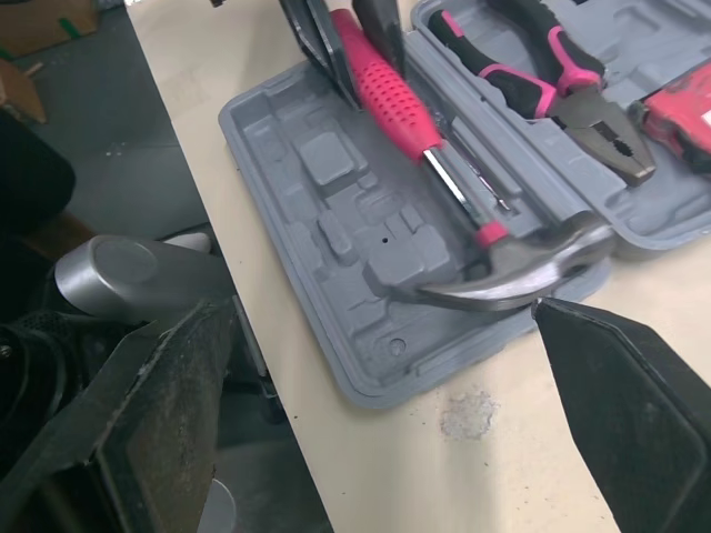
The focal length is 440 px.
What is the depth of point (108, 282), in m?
0.330
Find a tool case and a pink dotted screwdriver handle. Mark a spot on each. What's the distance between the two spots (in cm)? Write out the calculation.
Tool case: at (363, 230), depth ≈ 21.7 cm
Pink dotted screwdriver handle: at (396, 108), depth ≈ 20.5 cm
Offset in the image plane ≈ 5.9 cm
Depth offset = 21.7 - 20.5 = 1.2 cm
Total distance = √(offset in the image plane² + depth offset²) = √(5.9² + 1.2²) = 6.0 cm
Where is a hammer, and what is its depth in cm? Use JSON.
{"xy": [527, 271], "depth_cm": 17.0}
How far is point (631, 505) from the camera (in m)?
0.067
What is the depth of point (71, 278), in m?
0.326
